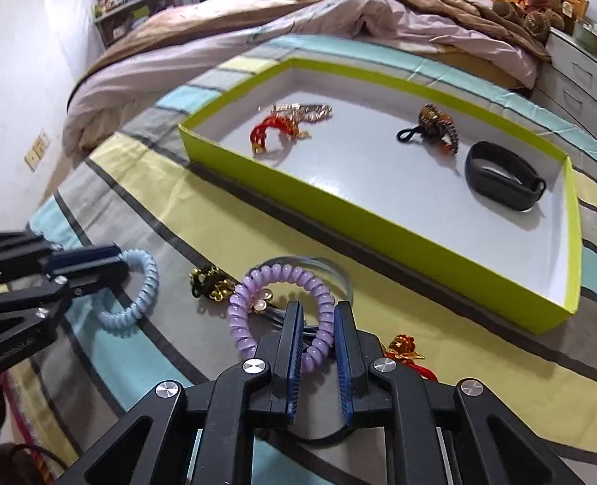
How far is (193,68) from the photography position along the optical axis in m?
0.536

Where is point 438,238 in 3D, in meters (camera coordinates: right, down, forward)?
(0.081, -0.002, 0.152)

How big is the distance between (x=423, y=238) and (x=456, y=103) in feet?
0.504

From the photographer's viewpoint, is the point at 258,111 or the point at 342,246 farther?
the point at 258,111

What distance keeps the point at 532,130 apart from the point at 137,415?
14.29 inches

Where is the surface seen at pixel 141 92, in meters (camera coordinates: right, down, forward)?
(-0.388, -0.361, 0.543)

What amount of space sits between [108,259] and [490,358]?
225 mm

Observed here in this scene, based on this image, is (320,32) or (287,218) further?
(320,32)

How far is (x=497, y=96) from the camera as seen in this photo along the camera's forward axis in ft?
0.794

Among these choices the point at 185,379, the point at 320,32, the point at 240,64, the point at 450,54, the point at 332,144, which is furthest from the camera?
the point at 450,54

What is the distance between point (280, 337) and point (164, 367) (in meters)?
0.080

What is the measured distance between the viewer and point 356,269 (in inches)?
5.87

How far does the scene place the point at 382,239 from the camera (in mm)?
137

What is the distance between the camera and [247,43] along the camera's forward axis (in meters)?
0.535

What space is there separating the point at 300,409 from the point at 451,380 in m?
0.073

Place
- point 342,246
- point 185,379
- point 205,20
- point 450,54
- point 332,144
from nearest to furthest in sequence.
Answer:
point 185,379, point 342,246, point 332,144, point 205,20, point 450,54

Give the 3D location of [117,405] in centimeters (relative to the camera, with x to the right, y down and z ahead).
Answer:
(-10.3, 9.0, 11.5)

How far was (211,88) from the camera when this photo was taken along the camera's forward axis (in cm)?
28.5

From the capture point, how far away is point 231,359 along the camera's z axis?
0.130m

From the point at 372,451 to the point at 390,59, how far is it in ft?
1.288

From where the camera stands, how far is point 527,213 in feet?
0.502

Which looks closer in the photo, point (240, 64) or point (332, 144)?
point (332, 144)

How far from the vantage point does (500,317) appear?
0.122m
